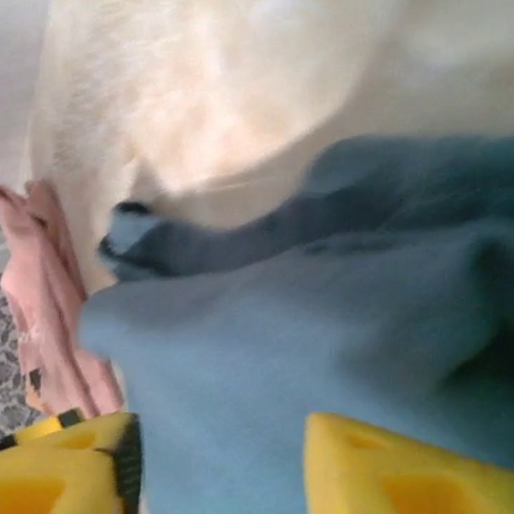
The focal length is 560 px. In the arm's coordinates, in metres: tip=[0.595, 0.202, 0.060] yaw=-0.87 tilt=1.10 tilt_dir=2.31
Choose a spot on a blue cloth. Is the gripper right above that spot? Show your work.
Blue cloth: pixel (462, 294)
Where the gripper would land: (345, 389)
Offset right in the picture ≈ 0.012 m
Offset up in the picture ≈ 0.025 m
Picture right, in the arm's axes = (cos(yaw), sin(yaw)) = (cos(-0.87), sin(-0.87)) = (0.645, -0.764)
Picture up, in the arm's axes = (-sin(yaw), cos(yaw)) = (0.764, 0.645)
Move = offset right × picture right + offset up × picture up = 0.012 × (0.645, -0.764) + 0.025 × (0.764, 0.645) = (0.027, 0.007) m
Target = tip + move = (0.595, 0.202) + (0.027, 0.007) = (0.622, 0.209) m
Length of the move = √(0.027² + 0.007²) = 0.028 m
Lined up (within 0.02 m)? 0.028 ≥ 0.02, so no
